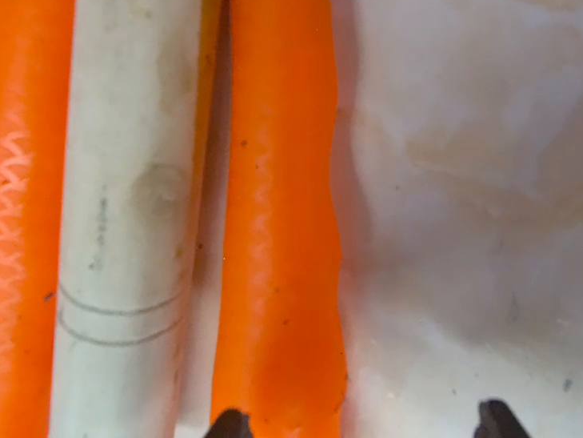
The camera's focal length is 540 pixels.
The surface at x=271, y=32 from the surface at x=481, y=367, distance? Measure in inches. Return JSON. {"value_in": 3.0}
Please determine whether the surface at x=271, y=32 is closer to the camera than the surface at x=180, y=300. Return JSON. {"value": true}
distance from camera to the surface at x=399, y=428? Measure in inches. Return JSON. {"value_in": 4.9}
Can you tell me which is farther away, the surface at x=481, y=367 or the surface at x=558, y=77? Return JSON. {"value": "surface at x=481, y=367"}
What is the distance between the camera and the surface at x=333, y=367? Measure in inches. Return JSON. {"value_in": 4.4}
